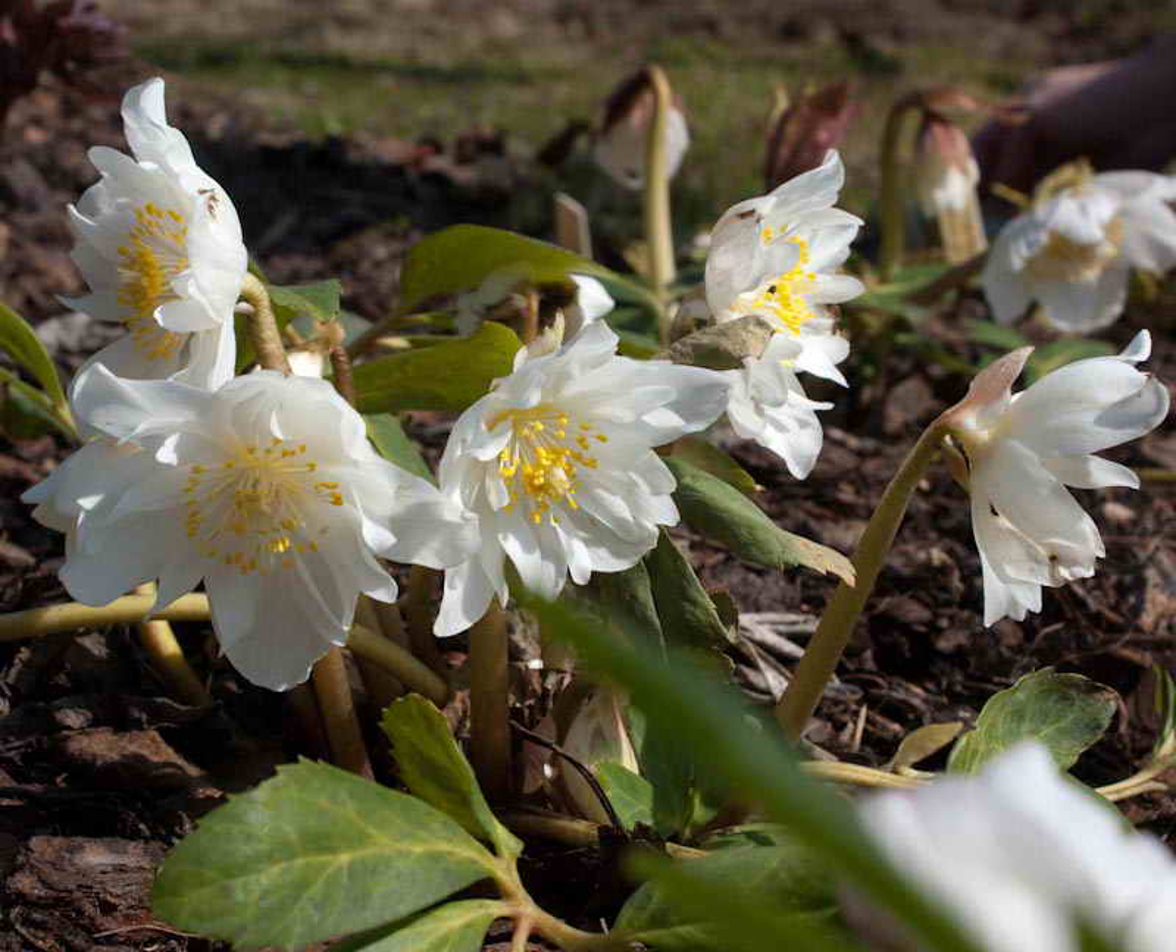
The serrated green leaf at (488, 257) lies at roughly 46.0 cm from the camera.
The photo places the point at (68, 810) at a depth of 45.4 cm.
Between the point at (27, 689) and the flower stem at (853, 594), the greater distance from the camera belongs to the point at (27, 689).
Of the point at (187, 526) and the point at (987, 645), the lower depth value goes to the point at (187, 526).
